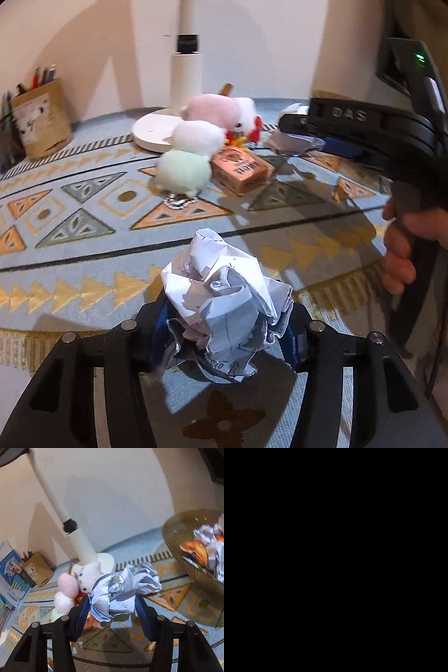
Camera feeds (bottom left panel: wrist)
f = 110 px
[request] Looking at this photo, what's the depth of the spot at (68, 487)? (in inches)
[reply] 9.2 in.
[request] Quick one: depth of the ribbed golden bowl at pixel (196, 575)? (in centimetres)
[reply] 8.6 cm.
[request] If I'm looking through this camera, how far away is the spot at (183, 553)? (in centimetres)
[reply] 15.4 cm.
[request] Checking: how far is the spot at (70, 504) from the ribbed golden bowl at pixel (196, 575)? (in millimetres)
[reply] 325 mm.
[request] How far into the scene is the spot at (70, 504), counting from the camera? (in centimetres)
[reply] 26.2 cm.
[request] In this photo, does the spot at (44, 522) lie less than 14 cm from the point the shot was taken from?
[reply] No.
